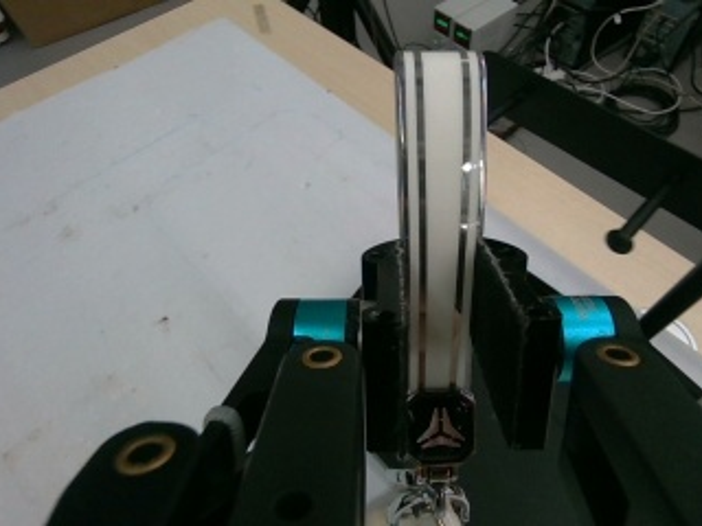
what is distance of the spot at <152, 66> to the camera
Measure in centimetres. 52.0 centimetres.
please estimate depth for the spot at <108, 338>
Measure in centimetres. 34.7 centimetres.
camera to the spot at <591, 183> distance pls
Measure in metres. 1.210 metres.
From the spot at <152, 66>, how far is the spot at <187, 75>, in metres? 0.045 metres.
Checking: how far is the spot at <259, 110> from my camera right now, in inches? 18.4 inches.
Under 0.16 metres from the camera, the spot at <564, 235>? No.
